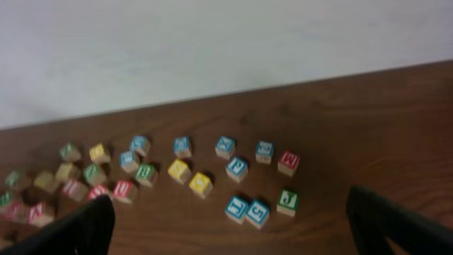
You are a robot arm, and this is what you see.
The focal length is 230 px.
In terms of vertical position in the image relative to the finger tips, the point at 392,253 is further down.
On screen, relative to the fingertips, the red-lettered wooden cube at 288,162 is higher.
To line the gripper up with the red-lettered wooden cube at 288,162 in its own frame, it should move 0.11 m right and 0.16 m down.
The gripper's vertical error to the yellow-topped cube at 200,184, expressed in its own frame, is 0.20 m down.
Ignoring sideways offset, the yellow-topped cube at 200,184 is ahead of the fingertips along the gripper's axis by 0.26 m.
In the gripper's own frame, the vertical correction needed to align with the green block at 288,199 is 0.19 m down.
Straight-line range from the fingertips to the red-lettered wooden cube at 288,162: 0.34 m.
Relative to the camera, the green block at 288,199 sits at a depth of 0.38 m.
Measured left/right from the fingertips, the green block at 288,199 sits 0.10 m right.
